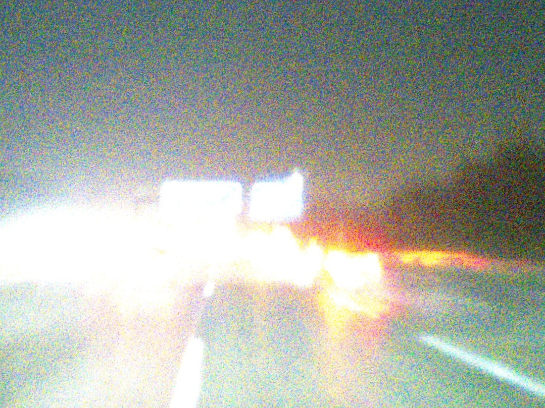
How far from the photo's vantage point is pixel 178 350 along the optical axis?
37.1 feet

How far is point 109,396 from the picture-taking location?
772cm

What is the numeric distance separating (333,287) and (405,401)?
60.3 feet

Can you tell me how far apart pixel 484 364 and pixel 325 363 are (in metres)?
2.18

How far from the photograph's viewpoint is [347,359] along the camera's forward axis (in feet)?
35.9

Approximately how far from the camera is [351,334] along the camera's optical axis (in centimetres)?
1376

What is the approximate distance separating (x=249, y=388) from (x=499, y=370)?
11.6 feet

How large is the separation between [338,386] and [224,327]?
595cm

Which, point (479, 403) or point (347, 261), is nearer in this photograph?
point (479, 403)

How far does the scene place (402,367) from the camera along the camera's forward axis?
33.2 ft

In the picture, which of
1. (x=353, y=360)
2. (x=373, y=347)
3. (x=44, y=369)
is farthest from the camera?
(x=373, y=347)

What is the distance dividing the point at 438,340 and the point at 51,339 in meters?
6.22

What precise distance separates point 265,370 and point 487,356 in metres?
3.49

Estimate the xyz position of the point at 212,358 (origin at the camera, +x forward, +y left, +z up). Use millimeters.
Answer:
(10675, 793, -1945)

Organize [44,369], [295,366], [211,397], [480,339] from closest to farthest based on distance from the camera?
[211,397] → [44,369] → [295,366] → [480,339]

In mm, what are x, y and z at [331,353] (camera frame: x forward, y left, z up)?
(11385, -821, -1990)

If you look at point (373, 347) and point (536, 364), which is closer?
point (536, 364)

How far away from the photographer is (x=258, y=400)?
26.0 feet

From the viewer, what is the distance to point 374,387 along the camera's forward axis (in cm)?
873

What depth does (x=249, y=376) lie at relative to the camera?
9.42m

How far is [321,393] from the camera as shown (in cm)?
834

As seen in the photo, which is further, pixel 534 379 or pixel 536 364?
pixel 536 364

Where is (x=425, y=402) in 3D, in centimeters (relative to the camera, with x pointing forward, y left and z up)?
(793, -147, -182)
